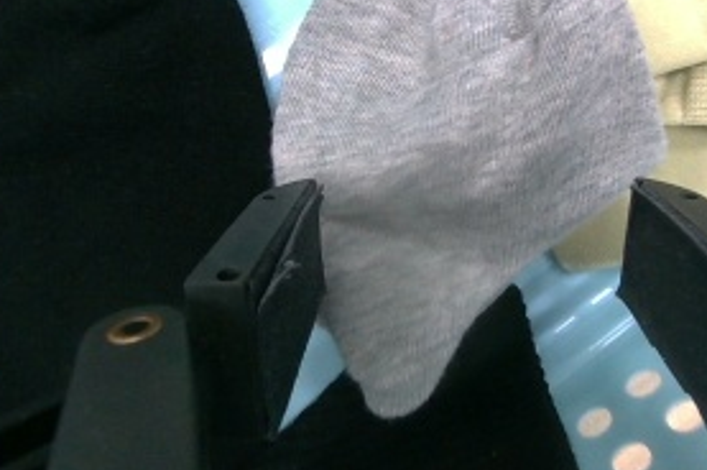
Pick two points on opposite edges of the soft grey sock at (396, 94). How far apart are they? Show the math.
True size ≈ 6.2 cm
Endpoints: (310, 10), (549, 244)
Size in the image = √((549 − 310)² + (244 − 10)²) = 334 px
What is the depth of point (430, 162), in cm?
9.2
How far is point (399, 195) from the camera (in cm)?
9.4
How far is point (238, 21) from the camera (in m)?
0.121
